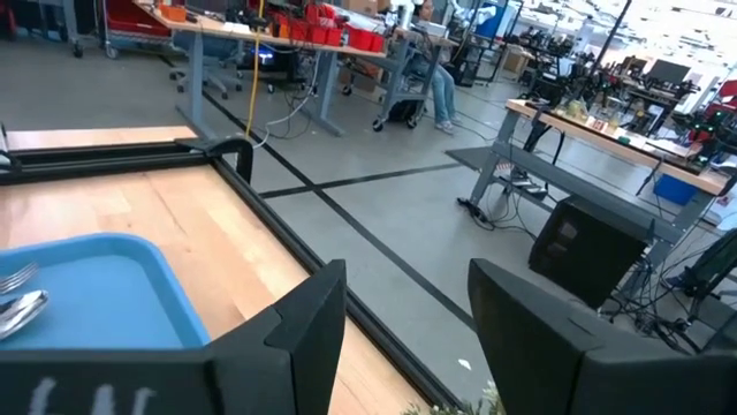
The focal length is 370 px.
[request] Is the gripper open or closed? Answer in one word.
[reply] Open
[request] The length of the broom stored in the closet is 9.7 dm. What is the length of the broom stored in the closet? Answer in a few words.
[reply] 9.7 dm
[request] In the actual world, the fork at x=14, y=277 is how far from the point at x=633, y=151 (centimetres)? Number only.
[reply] 227.4
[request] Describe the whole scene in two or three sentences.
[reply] A dark gripper reaches in over a wooden tabletop with a black frame along its edge, and a blue tray with metal cutlery sits on the left. Beyond the table is a large, busy workspace with a grey floor marked by dark lines. Several workbenches hold red bins, equipment and cables, and a person is sitting in the background.
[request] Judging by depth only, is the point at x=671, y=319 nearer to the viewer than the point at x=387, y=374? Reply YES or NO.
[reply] NO
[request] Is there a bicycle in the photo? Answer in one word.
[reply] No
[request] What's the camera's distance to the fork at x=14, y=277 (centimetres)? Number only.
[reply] 39.3
